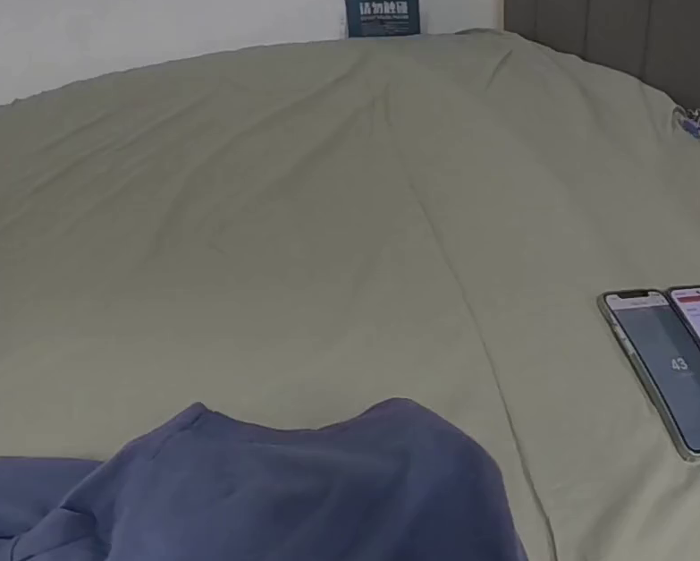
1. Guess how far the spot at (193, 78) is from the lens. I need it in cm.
83.3 cm
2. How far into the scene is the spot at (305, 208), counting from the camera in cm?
46.0 cm
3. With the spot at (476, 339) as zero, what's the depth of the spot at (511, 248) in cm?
8.1 cm
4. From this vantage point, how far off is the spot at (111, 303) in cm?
35.7 cm
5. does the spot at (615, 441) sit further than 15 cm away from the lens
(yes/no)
yes
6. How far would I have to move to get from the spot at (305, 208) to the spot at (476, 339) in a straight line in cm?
19.7 cm
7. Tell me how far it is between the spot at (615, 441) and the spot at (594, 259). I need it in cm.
18.3 cm
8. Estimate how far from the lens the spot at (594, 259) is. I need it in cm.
42.6 cm
